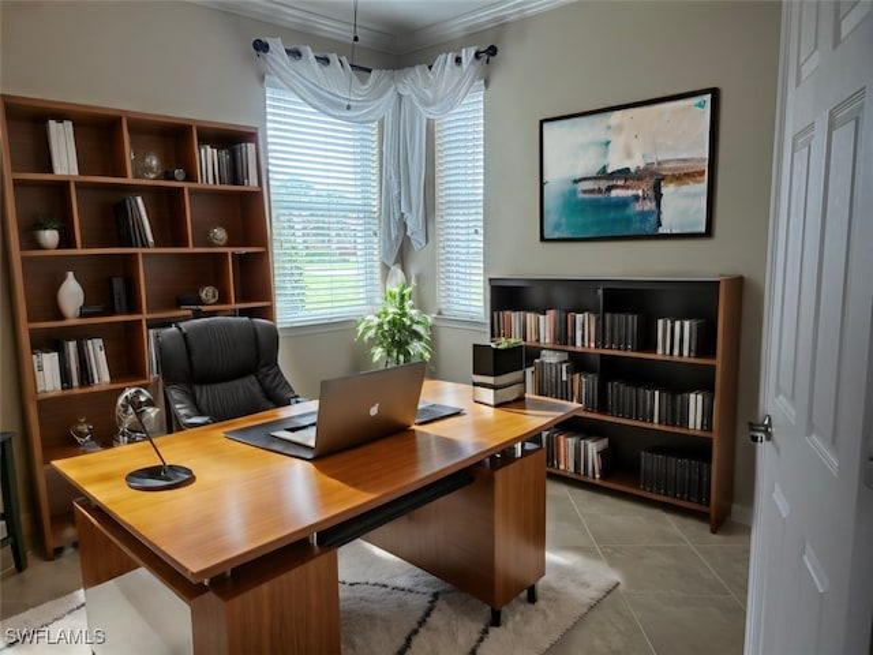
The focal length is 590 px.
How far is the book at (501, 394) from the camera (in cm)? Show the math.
Edges: (472, 395), (525, 392)
Actual size ≈ 21.7 cm
Apparent size = √((525 - 472)² + (395 - 392)²) = 53 px
Distance = focal length · actual size / apparent size = 590 · 21.7 / 53 = 241.6 cm
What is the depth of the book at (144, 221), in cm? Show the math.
Edges: (138, 195), (151, 247)
Actual size ≈ 28.3 cm
Apparent size = √((151 - 138)² + (247 - 195)²) = 54 px
Distance = focal length · actual size / apparent size = 590 · 28.3 / 54 = 309.2 cm
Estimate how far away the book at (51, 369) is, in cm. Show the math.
Edges: (49, 351), (54, 391)
Actual size ≈ 19.4 cm
Apparent size = √((54 - 49)² + (391 - 351)²) = 40 px
Distance = focal length · actual size / apparent size = 590 · 19.4 / 40 = 286.1 cm
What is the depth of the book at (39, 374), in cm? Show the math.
Edges: (36, 351), (41, 393)
Actual size ≈ 20.2 cm
Apparent size = √((41 - 36)² + (393 - 351)²) = 42 px
Distance = focal length · actual size / apparent size = 590 · 20.2 / 42 = 283.8 cm
